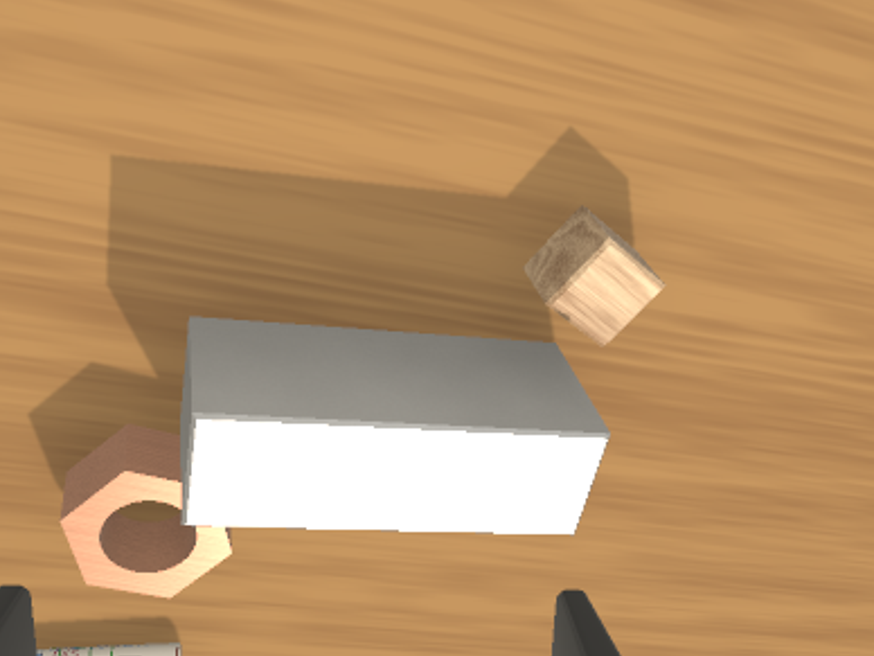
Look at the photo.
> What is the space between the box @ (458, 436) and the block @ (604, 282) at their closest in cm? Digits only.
0.9
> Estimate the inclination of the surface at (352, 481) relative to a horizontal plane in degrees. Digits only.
0
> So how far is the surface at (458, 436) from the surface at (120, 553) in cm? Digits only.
8.3
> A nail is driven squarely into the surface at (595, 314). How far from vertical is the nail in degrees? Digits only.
0
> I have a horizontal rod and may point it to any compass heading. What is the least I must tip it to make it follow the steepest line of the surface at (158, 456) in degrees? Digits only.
90
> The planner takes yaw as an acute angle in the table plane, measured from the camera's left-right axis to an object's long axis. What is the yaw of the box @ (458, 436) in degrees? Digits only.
12
